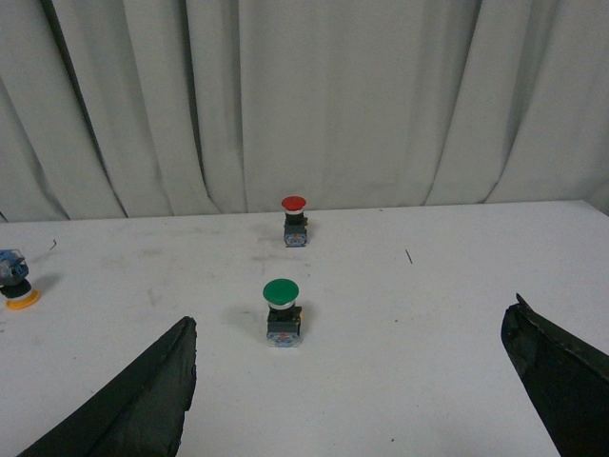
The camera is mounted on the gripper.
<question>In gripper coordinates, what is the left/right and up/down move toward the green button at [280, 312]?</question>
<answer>left: 3.5 centimeters, down: 20.2 centimeters</answer>
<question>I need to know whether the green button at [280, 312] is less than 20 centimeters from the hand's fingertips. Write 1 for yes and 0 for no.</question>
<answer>0</answer>
